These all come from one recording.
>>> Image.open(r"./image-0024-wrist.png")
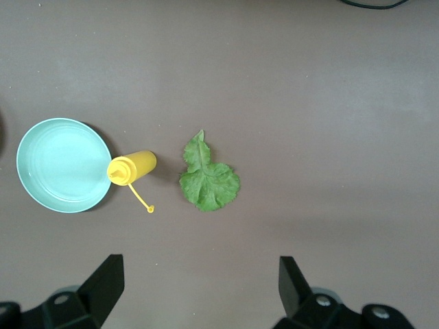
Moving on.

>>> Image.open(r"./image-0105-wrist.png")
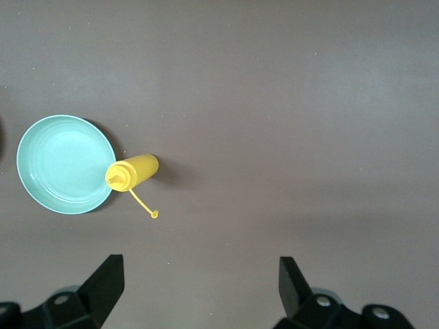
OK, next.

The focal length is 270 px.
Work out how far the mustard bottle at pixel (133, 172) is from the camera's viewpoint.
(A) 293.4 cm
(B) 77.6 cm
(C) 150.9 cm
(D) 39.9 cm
(D) 39.9 cm

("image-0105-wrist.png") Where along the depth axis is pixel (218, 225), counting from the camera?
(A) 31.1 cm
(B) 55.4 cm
(B) 55.4 cm

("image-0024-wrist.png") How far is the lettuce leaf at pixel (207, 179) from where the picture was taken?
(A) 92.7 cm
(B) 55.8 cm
(B) 55.8 cm

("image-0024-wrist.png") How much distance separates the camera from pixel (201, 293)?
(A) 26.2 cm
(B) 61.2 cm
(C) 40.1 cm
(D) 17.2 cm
(B) 61.2 cm

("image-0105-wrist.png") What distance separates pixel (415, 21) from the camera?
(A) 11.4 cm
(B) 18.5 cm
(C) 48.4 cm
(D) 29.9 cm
(C) 48.4 cm

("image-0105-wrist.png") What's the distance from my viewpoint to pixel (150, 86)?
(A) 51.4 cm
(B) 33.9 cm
(A) 51.4 cm

